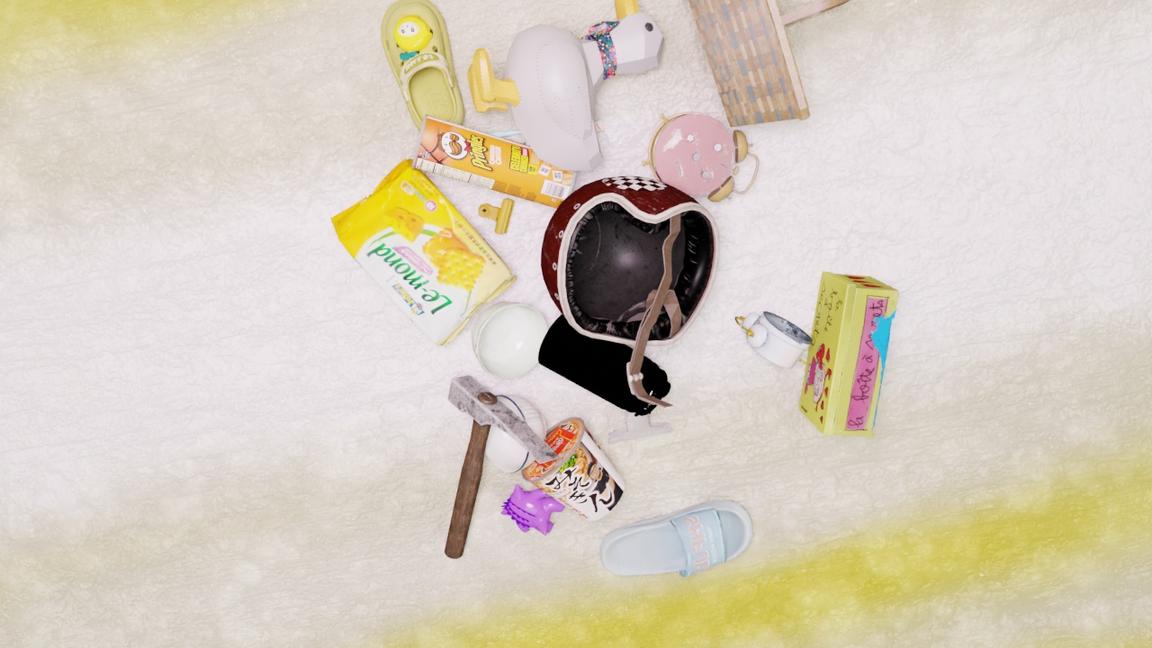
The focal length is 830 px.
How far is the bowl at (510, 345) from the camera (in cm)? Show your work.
Edges: (510, 301), (510, 379)
Real span across the view ≈ 11.4 cm
Span in pixels = 379 − 301 = 78 px
Depth = focal length × real span ÷ span in pixels = 830 × 11.4 ÷ 78 = 121.3 cm
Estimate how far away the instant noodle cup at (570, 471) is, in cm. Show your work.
Edges: (545, 438), (623, 490)
Real span across the view ≈ 14.3 cm
Span in pixels = √((623 − 545)² + (490 − 438)²) = 94 px
Depth = focal length × real span ÷ span in pixels = 830 × 14.3 ÷ 94 = 126.3 cm
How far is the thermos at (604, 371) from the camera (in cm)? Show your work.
Edges: (546, 333), (665, 396)
Real span across the view ≈ 19.7 cm
Span in pixels = √((665 − 546)² + (396 − 333)²) = 135 px
Depth = focal length × real span ÷ span in pixels = 830 × 19.7 ÷ 135 = 121.1 cm
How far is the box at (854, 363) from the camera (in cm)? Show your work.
Edges: (862, 275), (832, 435)
Real span across the view ≈ 23.3 cm
Span in pixels = √((862 − 832)² + (435 − 275)²) = 163 px
Depth = focal length × real span ÷ span in pixels = 830 × 23.3 ÷ 163 = 118.6 cm
